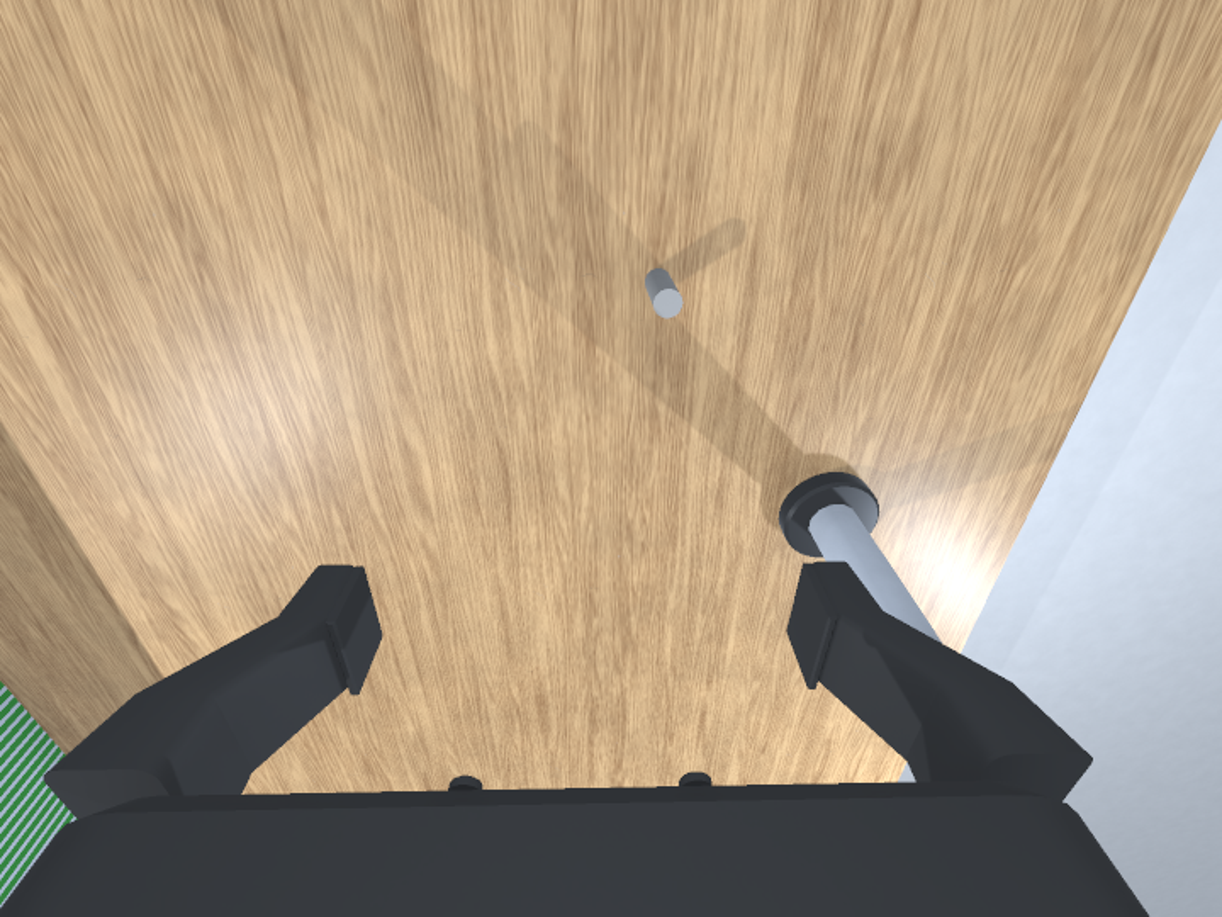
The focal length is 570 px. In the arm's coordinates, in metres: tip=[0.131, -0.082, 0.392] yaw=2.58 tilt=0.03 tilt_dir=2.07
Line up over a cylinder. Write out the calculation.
Cylinder: pixel (662, 292)
Going straight down, the gripper lands at: (579, 271)
Offset right in the picture: about 0.054 m
Offset up in the picture: about 0.000 m
Picture right, in the arm's axes = (cos(yaw), sin(yaw)) = (cos(2.58), sin(2.58)) = (-0.846, 0.533)
Picture up, in the arm's axes = (-sin(yaw), cos(yaw)) = (-0.533, -0.846)
Move = offset right * picture right + offset up * picture up = 0.054 * (-0.846, 0.533) + 0.000 * (-0.533, -0.846) = (-0.046, 0.029) m
Target = tip + move = (0.131, -0.082) + (-0.046, 0.029) = (0.085, -0.053) m
Distance to move = sqrt((-0.046)^2 + 0.029^2) = 0.054 m
Lined up before moving (within 0.02 m)? 0.054 >= 0.02, so no
